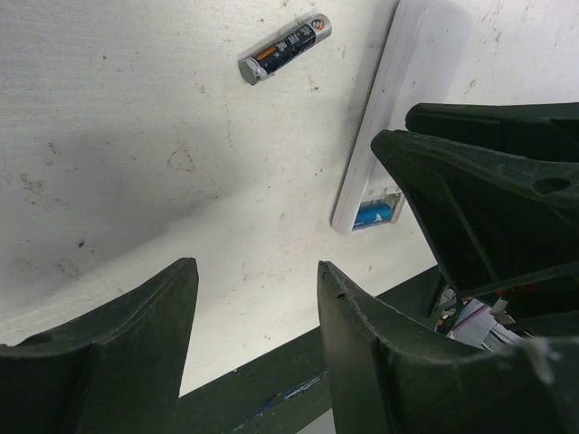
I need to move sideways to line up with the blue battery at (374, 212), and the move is 0.070 m to the right.
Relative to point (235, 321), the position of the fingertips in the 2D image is higher.
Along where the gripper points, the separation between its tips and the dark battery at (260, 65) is 0.061 m.
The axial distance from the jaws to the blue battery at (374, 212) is 0.078 m.
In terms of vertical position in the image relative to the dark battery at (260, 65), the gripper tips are further down.
